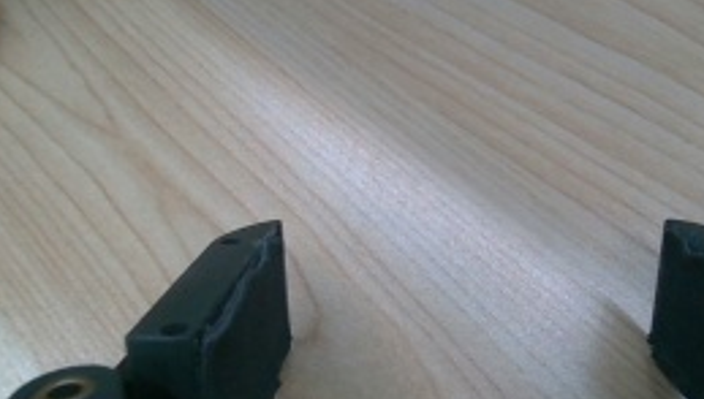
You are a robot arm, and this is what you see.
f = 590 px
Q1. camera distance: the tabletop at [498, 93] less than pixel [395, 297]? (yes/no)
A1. No.

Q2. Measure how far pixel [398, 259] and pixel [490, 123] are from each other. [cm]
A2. Approximately 3.9cm.

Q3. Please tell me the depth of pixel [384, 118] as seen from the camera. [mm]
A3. Approximately 133mm.

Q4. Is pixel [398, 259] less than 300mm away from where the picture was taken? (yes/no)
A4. Yes.

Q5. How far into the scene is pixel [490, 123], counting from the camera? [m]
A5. Approximately 0.129m.

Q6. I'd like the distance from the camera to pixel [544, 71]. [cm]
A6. Approximately 13.6cm.

